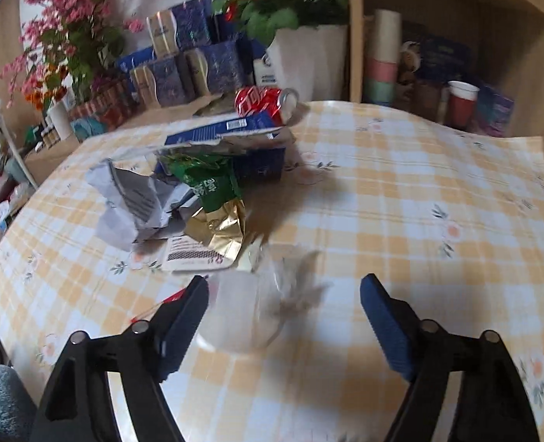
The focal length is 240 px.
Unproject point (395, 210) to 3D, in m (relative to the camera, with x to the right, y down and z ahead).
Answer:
(0.126, -0.011, 0.223)

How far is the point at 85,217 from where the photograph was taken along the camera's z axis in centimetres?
28.2

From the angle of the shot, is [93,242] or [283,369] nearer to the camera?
[283,369]

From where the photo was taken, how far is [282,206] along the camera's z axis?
24.6cm

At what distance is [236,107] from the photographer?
371 mm

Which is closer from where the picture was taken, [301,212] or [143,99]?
[301,212]

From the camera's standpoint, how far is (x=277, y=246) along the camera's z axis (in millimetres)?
212

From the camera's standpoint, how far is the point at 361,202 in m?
0.236

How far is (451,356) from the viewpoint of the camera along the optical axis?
0.050 metres

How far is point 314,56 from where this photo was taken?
35.1 centimetres

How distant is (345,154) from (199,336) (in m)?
0.269

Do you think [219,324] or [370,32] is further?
[370,32]

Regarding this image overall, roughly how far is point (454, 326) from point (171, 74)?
2.650 ft

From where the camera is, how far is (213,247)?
20.1 centimetres

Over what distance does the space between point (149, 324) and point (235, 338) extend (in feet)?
0.332

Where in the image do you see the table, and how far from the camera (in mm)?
(421, 208), 220 mm

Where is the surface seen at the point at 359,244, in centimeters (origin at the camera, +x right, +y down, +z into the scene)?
(7.7, 2.1, 20.2)

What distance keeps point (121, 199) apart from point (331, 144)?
0.272 m

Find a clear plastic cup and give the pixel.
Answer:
[242, 314]
